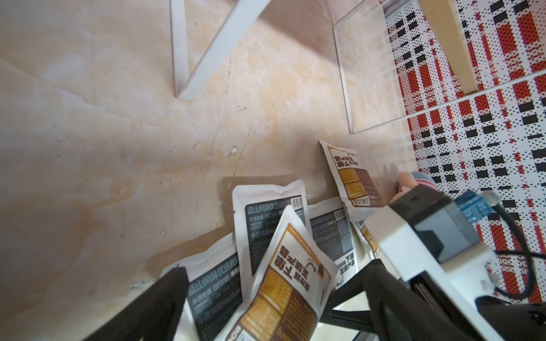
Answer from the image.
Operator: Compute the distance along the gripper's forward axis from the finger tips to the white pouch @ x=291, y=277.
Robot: ~4.2 cm.
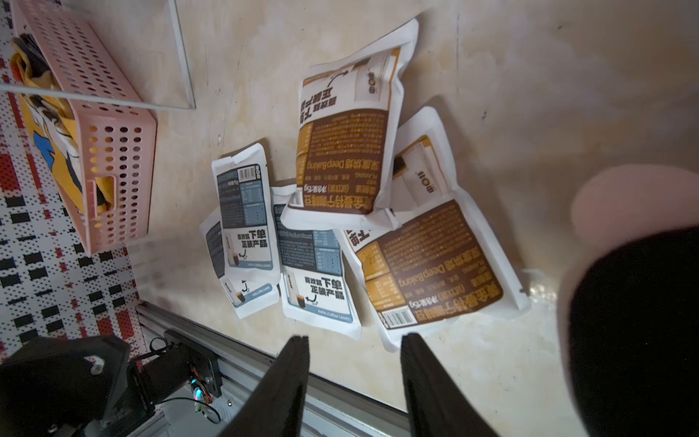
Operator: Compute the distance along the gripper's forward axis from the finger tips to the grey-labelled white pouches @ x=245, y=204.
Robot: ~15.7 cm.
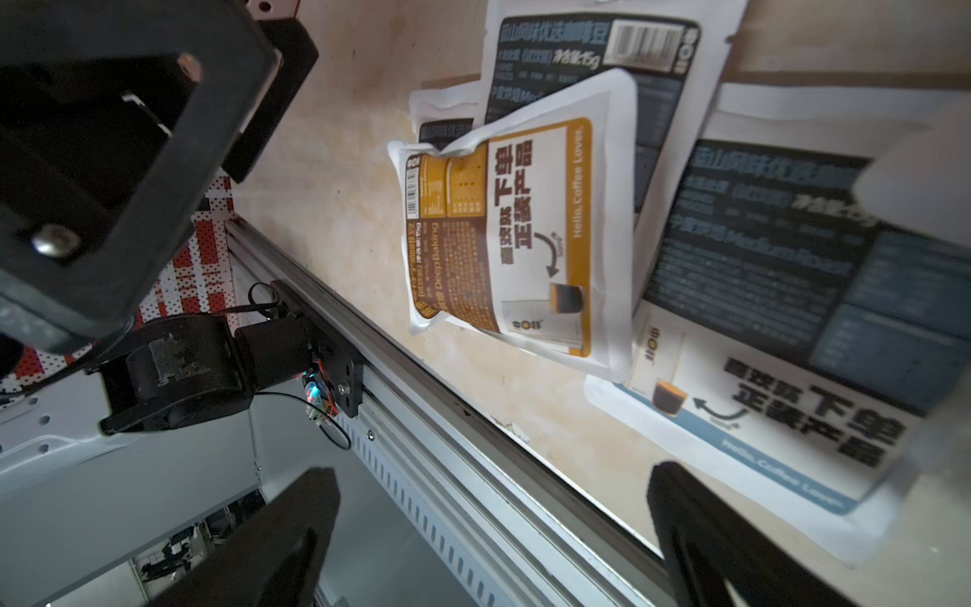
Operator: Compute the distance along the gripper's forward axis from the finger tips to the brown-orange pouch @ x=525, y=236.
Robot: ~6.7 cm.
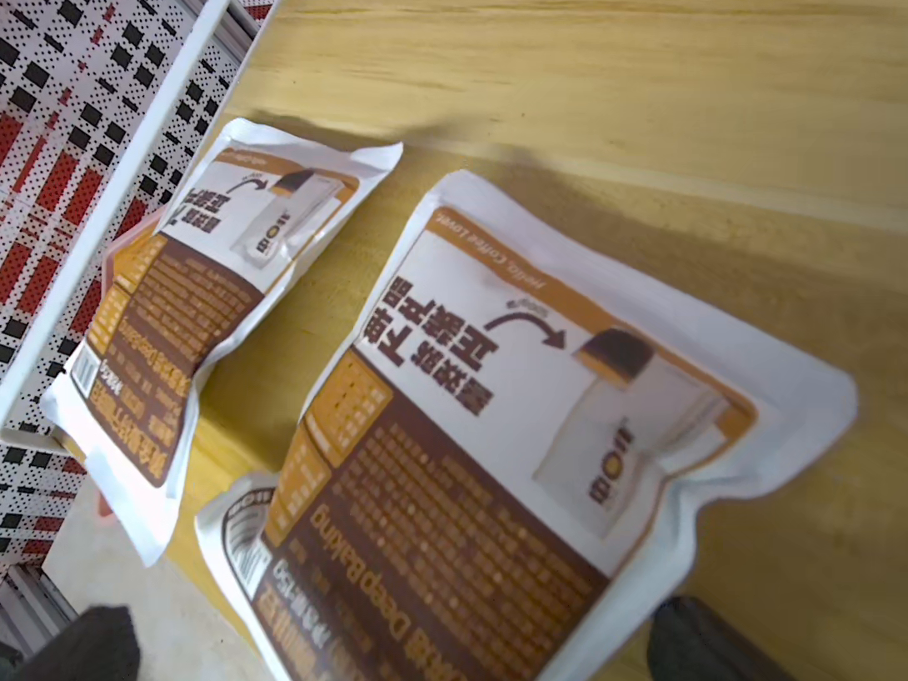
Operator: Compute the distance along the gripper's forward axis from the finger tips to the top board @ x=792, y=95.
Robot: ~6.8 cm.
